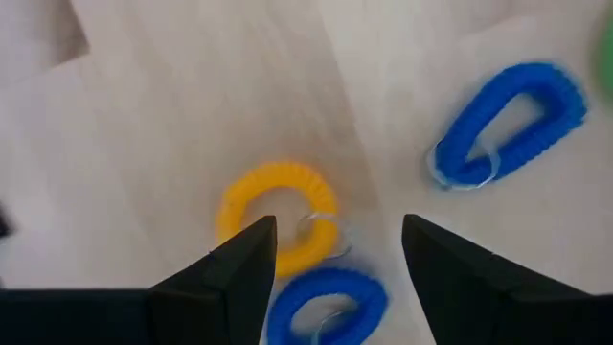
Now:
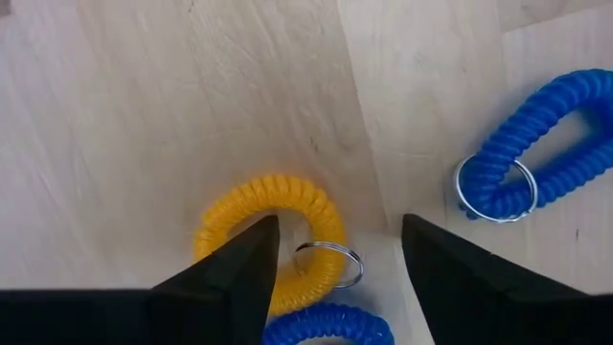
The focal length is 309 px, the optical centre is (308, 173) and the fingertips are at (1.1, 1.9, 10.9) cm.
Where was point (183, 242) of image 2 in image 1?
[208, 217]
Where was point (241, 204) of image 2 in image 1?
[254, 185]
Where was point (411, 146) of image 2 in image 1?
[391, 133]
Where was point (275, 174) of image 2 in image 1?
[282, 161]
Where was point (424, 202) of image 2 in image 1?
[406, 179]
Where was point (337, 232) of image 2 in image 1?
[332, 207]
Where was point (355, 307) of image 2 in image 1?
[355, 270]
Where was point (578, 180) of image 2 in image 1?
[536, 150]
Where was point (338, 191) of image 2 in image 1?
[334, 172]
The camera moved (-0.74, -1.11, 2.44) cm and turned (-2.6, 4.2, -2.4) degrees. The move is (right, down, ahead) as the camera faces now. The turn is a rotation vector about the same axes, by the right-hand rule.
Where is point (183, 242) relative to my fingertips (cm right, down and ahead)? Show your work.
Same point in image 1: (208, 217)
Lens distortion: small
Corrected for the turn = (208, 217) rotated by (2.6, -4.2, 2.4) degrees = (181, 199)
Disparity in y = 199 - 242 = -43 px
Pixels from centre = 199 - 173 = 26 px
Depth = (focal length × move down - pixels from centre × move ahead) / disparity = (309 × (-1.11) - 26 × 2.44) / (-43) = (-342.99 - 63.44) / (-43) = -406.43 / (-43) = 9.5 cm
Right of the camera = (x - centre x) × depth / focal length = (183 - 308) × 9.5 / 309 = -3.8 cm
Down from the camera = (y - centre y) × depth / focal length = (242 - 173) × 9.5 / 309 = 2.1 cm
Offset = (right, down, depth) - fingertips = (-3.8, 2.1, 9.5) - (1.1, 1.9, 10.9) = (-4.9, 0.2, -1.4) cm
If I closed now, would that point be between the fingertips? maybe
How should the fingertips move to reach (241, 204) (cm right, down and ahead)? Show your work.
Same point in image 1: (254, 185)
Lens distortion: small
Corrected for the turn = (254, 185) rotated by (2.6, -4.2, 2.4) degrees = (230, 168)
Disparity in y = 168 - 204 = -36 px
Pixels from centre = 168 - 173 = -5 px
Depth = (focal length × move down - pixels from centre × move ahead) / disparity = (309 × (-1.11) - (-5) × 2.44) / (-36) = (-342.99 - (-12.2)) / (-36) = -330.79 / (-36) = 9.2 cm
Right of the camera = (x - centre x) × depth / focal length = (241 - 308) × 9.2 / 309 = -2.0 cm
Down from the camera = (y - centre y) × depth / focal length = (204 - 173) × 9.2 / 309 = 0.9 cm
Offset = (right, down, depth) - fingertips = (-2.0, 0.9, 9.2) - (1.1, 1.9, 10.9) = (-3.1, -1.0, -1.7) cm
If I closed now, would that point be between the fingertips? maybe
